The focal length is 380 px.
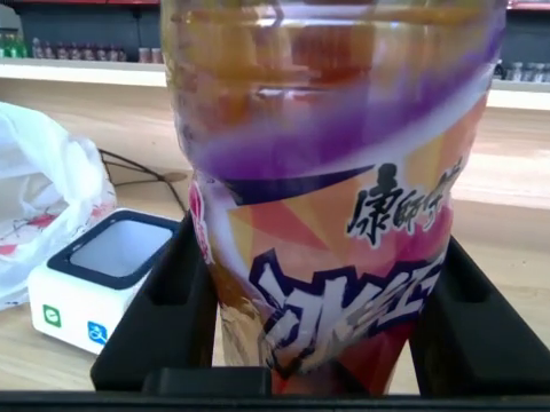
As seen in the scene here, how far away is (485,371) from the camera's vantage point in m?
0.064

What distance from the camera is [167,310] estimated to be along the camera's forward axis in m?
0.078

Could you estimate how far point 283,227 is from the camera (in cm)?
6.8

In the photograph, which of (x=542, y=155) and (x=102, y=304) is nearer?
(x=102, y=304)

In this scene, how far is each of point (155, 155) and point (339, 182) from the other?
25.74 inches

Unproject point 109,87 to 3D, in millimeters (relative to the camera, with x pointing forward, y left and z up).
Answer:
(633, 280, 201)

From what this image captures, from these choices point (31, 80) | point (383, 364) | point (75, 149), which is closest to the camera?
point (383, 364)

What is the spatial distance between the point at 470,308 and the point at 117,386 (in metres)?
0.070

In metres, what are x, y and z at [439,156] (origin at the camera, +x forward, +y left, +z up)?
(0.064, -0.028, 0.009)

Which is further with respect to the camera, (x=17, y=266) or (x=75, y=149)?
(x=75, y=149)

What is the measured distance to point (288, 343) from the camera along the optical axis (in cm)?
8.2

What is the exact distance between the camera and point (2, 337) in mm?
305

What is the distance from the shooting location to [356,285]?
73mm

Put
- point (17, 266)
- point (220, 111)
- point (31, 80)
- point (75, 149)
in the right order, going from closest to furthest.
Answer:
point (220, 111) < point (17, 266) < point (75, 149) < point (31, 80)

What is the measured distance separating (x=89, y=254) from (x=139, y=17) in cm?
190.5

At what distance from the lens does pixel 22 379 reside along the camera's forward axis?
271mm

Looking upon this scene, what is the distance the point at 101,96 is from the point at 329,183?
2.255ft

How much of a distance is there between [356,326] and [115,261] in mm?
265

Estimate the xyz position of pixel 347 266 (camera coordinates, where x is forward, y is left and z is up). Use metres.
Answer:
(0.071, -0.014, -0.011)

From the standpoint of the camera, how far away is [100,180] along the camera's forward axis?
452 mm

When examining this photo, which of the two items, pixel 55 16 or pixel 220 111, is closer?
pixel 220 111

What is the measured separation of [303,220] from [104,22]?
7.275 feet

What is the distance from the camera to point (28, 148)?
0.474 m
